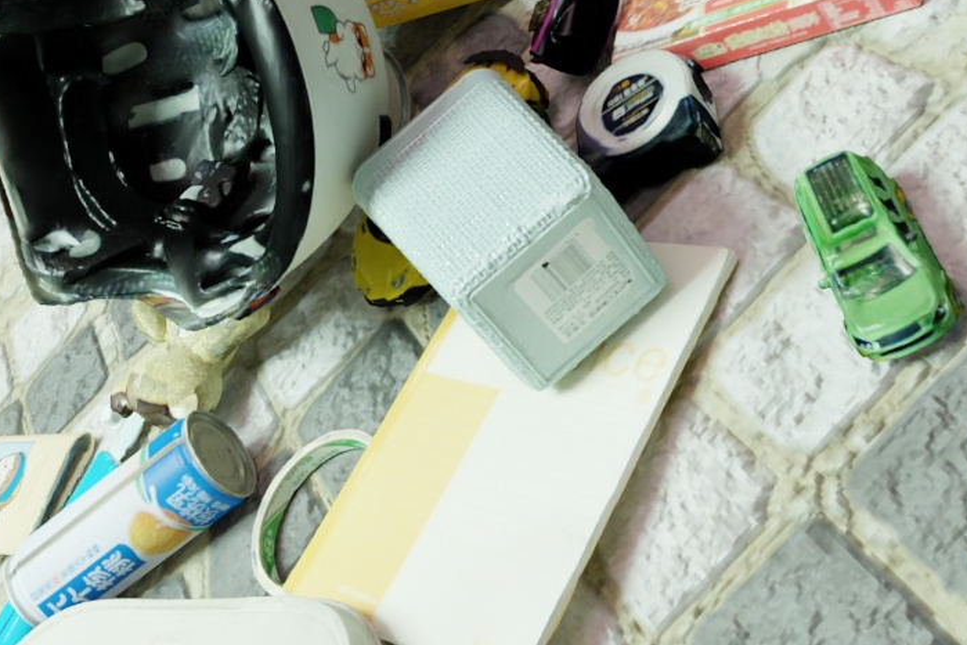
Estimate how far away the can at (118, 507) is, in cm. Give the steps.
Opposite edges: (13, 607), (239, 436)
Real size ≈ 14.8 cm
Size in the image = sqrt((239 - 13)^2 + (607 - 436)^2) = 283 px
Focal length ≈ 1270 px
Distance = focal length * real size / size in the image = 1270 * 14.8 / 283 = 66.4 cm
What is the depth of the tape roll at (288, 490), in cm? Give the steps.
Opposite edges: (356, 429), (266, 592)
Real size ≈ 8.9 cm
Size in the image = sqrt((356 - 266)^2 + (592 - 429)^2) = 186 px
Distance = focal length * real size / size in the image = 1270 * 8.9 / 186 = 60.8 cm
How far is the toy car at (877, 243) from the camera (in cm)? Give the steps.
Opposite edges: (819, 161), (921, 348)
Real size ≈ 8.3 cm
Size in the image = sqrt((921 - 819)^2 + (348 - 161)^2) = 213 px
Distance = focal length * real size / size in the image = 1270 * 8.3 / 213 = 49.5 cm
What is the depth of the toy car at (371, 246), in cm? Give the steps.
Opposite edges: (526, 62), (366, 300)
Real size ≈ 15.4 cm
Size in the image = sqrt((526 - 366)^2 + (300 - 62)^2) = 287 px
Distance = focal length * real size / size in the image = 1270 * 15.4 / 287 = 68.1 cm
